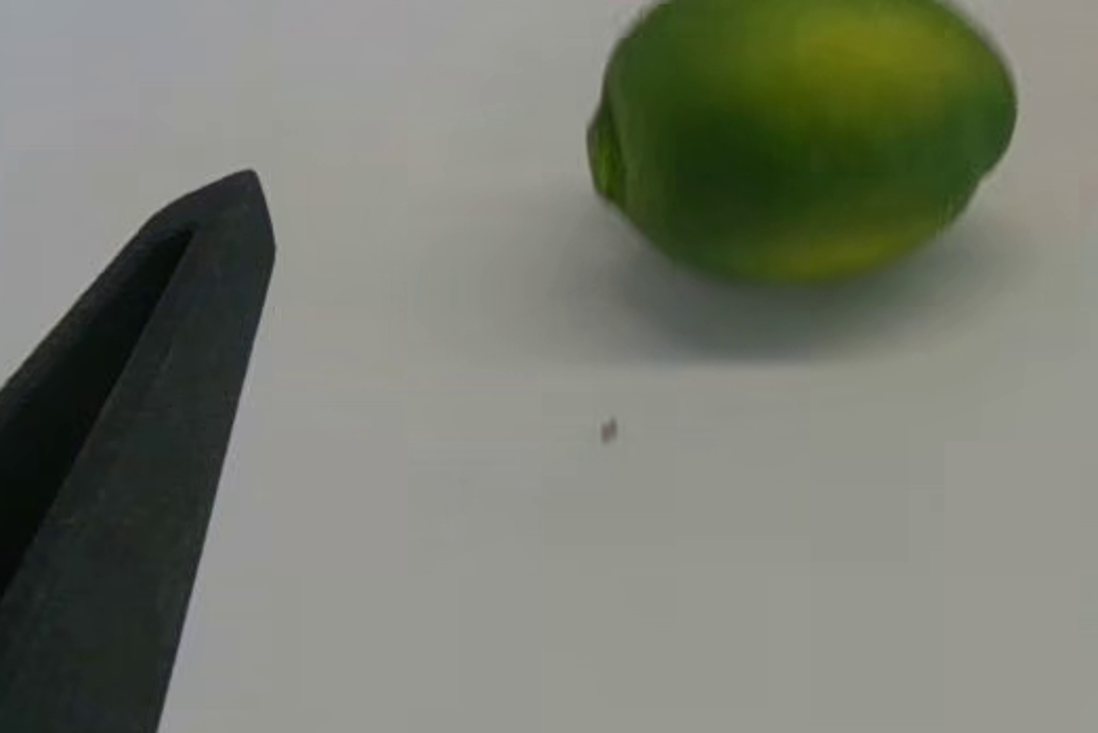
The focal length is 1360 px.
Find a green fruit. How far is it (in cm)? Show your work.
Pixel: (803, 122)
Opposite edges: (593, 121), (1012, 121)
Span in the image = 1012 - 593 = 419 px
True span ≈ 8.5 cm
Distance = focal length × true span / span in the image = 1360 × 8.5 / 419 = 27.6 cm
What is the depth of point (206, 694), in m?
0.226
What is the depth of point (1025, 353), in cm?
27.7
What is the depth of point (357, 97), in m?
0.363
